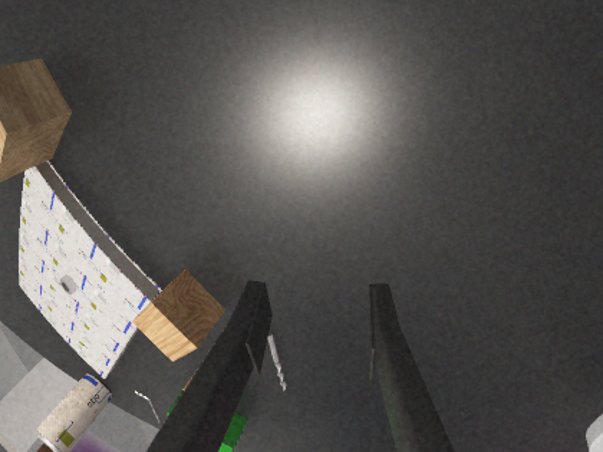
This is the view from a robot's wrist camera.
In its own frame, the gripper should go toward the cube at (x=17, y=116) by 20.8 cm to the left and 5.3 cm up.
The distance from the fingertips to the drill bit at (x=276, y=359) is 15.1 cm.
To be level with the nut at (x=68, y=284), the gripper must still advance 8.3 cm.
In the photo, the book at (x=89, y=264) is found to the left of the gripper.
For the TCP to aim directly at the block at (x=180, y=316), the required in-plane correction is 9.7 cm to the left and 7.8 cm down.
From where the picture was taken, the block at (x=180, y=316) is about 20.0 cm away.
To bring the tool in line with the nut at (x=68, y=284), nudge it left.
